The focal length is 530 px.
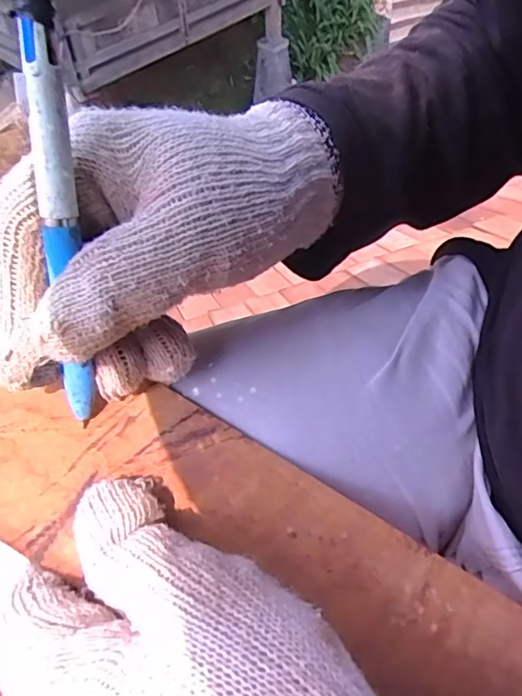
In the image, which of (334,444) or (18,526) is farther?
(334,444)

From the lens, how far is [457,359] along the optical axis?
0.264 metres

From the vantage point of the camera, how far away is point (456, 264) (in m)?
0.307

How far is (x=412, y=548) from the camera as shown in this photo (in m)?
0.211

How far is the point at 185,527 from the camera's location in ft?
0.650

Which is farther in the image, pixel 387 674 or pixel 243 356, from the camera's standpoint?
pixel 243 356

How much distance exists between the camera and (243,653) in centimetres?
13.1

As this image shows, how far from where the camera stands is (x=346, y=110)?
235mm

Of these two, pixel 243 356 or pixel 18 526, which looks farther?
pixel 243 356

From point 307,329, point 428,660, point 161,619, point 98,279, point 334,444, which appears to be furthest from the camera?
point 307,329

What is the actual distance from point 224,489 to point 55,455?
6.5cm

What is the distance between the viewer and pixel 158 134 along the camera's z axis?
0.188 metres

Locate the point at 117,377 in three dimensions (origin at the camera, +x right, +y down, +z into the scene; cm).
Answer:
(-5.4, 1.1, 20.5)

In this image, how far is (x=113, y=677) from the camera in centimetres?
13.1

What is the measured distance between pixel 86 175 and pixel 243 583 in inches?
5.49

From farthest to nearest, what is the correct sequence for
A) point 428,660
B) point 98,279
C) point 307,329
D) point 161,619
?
1. point 307,329
2. point 428,660
3. point 98,279
4. point 161,619

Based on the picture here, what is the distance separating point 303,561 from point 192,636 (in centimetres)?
7.4

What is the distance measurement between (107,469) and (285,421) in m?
0.075

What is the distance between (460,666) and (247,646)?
0.343 ft

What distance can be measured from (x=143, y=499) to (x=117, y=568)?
0.027 m

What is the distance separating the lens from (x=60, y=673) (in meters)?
0.137

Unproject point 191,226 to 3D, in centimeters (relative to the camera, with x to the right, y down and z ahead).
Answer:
(-2.3, -4.0, 17.9)

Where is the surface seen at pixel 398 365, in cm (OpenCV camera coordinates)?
(6.6, 0.8, 25.5)
